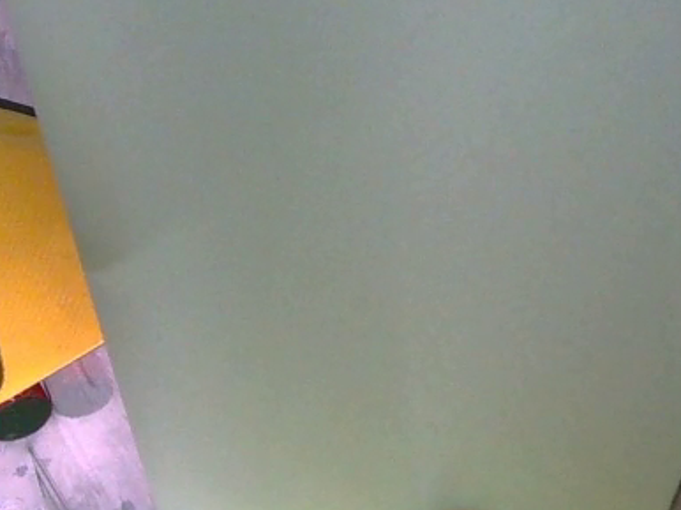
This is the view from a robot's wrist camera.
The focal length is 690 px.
Who's farther from the camera here, point (583, 348) or point (133, 92)?
point (133, 92)
From the camera, how far is point (247, 405)? Report lengths in cm. No need to be exact. Say it as you would aloud.
eleven centimetres
Could you estimate how far point (263, 233) is from the camera? Report lengths in cm. No need to be exact. Say it as you would aloud.
nine centimetres
Which of these two is further from the camera: point (337, 281), point (212, 346)?
point (212, 346)
Please determine how far apart point (133, 92) and point (337, 281) are. Report lengths in cm. No need to be exact. Say it as you would aloud.
four centimetres
